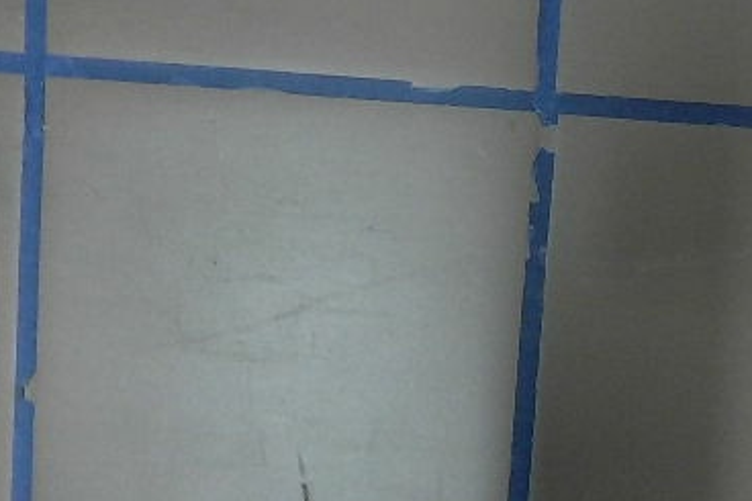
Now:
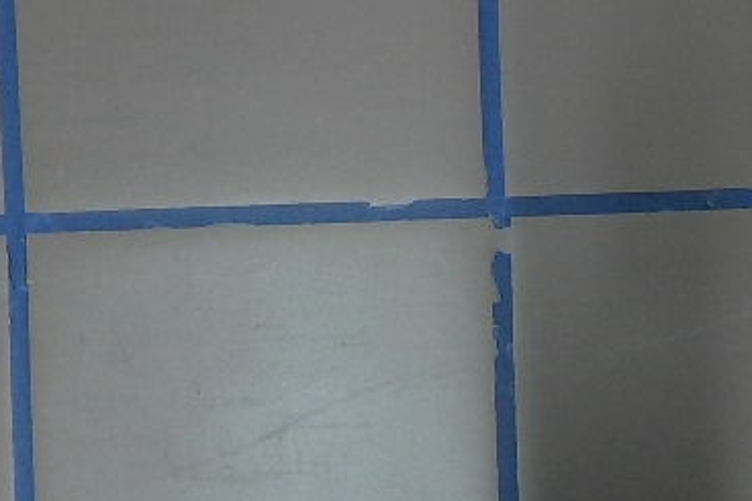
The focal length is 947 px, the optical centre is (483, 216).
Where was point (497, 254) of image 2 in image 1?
[540, 152]
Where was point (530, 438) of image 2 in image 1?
[553, 346]
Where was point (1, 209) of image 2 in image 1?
[20, 47]
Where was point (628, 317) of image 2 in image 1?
[669, 233]
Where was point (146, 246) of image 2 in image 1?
[172, 104]
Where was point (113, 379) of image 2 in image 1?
[126, 240]
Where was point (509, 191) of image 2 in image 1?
[561, 86]
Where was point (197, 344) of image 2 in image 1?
[217, 213]
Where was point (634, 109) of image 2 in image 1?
[703, 13]
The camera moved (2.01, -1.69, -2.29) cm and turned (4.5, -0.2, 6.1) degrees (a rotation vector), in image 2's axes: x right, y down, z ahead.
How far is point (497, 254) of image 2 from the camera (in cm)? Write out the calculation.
Match in image 1: (540, 152)
Lens distortion: small
With the camera's turn undone = (540, 152) rotated by (-4.5, 0.2, -6.1) degrees = (540, 220)
Disparity in x = 540 − 497 = 43 px
Pixels from centre = 540 − 483 = 57 px
Depth = (focal length × move right − pixels from centre × move ahead) / disparity = (947 × 2.01 − 57 × (-2.29)) / 43 = (1903.47 − (-130.53)) / 43 = 2034 / 43 = 47.3 cm
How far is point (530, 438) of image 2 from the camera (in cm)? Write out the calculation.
Match in image 1: (553, 346)
Lens distortion: small
With the camera's turn undone = (553, 346) rotated by (-4.5, 0.2, -6.1) degrees = (575, 414)
Disparity in x = 575 − 530 = 45 px
Pixels from centre = 575 − 483 = 92 px
Depth = (focal length × move right − pixels from centre × move ahead) / disparity = (947 × 2.01 − 92 × (-2.29)) / 45 = (1903.47 − (-210.68)) / 45 = 2114.15 / 45 = 47.0 cm
